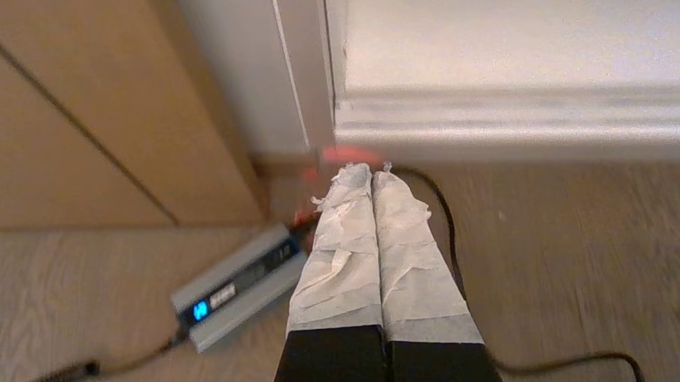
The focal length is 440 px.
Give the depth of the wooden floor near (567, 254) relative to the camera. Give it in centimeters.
Looks like 73.4 cm.
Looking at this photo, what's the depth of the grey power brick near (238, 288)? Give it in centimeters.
Roughly 67.6 cm.
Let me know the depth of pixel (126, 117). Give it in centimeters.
Pixel (126, 117) sits about 48.2 cm away.
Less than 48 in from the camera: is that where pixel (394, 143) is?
yes
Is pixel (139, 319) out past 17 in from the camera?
yes
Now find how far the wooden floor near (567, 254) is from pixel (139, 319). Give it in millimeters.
~722 mm
